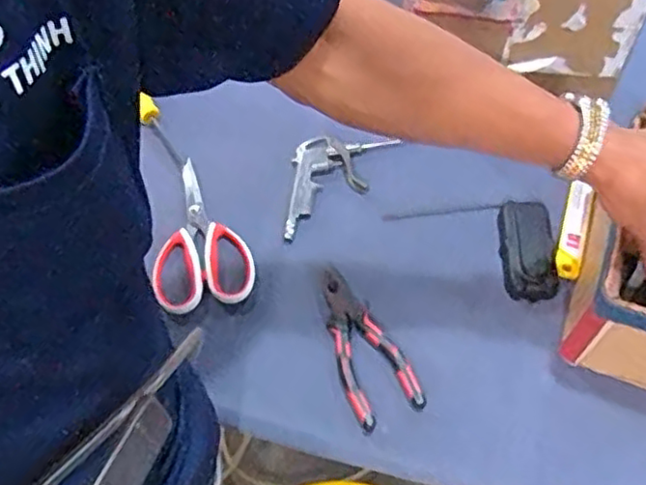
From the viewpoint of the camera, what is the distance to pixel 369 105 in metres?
0.423

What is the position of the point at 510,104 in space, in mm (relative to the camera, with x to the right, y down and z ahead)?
(124, -91, 440)

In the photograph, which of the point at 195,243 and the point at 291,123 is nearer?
the point at 195,243

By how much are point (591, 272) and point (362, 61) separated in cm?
36.2

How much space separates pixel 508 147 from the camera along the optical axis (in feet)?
1.495

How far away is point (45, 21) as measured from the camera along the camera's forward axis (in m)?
0.244

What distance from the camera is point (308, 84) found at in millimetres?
421

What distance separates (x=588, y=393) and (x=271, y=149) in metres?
0.419

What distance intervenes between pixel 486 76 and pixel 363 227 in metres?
0.297

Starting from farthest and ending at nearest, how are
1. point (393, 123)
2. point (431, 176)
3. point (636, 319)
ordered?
point (431, 176) > point (636, 319) > point (393, 123)

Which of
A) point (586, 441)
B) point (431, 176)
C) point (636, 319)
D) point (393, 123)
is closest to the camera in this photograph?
point (393, 123)

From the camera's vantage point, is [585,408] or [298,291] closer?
[585,408]

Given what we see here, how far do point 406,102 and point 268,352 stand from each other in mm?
300

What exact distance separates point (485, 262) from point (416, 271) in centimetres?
7.0

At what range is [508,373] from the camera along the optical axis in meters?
0.610

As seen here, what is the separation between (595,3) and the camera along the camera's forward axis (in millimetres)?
658

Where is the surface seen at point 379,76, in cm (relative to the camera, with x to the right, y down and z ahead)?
(3.5, -10.3, 41.5)

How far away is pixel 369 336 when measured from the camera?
63.1cm

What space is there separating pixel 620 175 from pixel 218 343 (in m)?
0.379

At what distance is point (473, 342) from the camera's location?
2.063ft

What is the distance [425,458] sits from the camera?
0.582m

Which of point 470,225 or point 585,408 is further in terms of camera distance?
point 470,225

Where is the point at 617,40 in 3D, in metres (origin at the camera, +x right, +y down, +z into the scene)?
(0.304, -0.209, 0.687)
